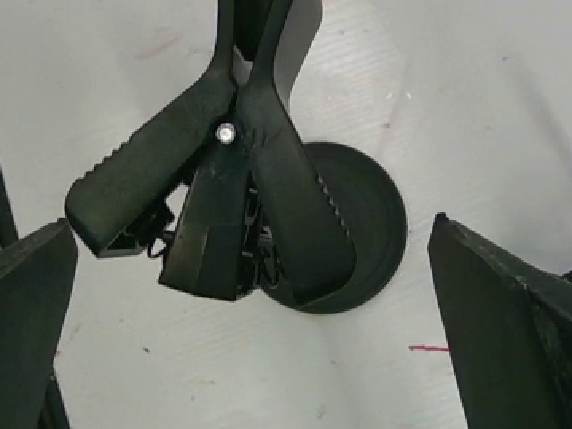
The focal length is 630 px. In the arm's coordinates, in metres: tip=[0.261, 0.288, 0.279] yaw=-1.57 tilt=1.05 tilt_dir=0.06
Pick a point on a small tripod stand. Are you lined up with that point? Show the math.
Small tripod stand: at (298, 220)
Going straight down, the gripper lands at: (251, 234)
Error right in the image ≈ 0.015 m
Error up in the image ≈ 0.000 m
Image right, in the arm's axes = (cos(yaw), sin(yaw)) = (cos(-1.57), sin(-1.57)) = (0.001, -1.000)
Image up, in the arm's axes = (-sin(yaw), cos(yaw)) = (1.000, 0.001)
Move = error right * image right + error up * image up = 0.015 * (0.001, -1.000) + 0.000 * (1.000, 0.001) = (0.000, -0.015) m
New position = tip + move = (0.261, 0.288) + (0.000, -0.015) = (0.261, 0.273) m
Length of the move = sqrt(0.000^2 + (-0.015)^2) = 0.015 m
Lined up (within 0.02 m)? 0.015 < 0.02, so yes
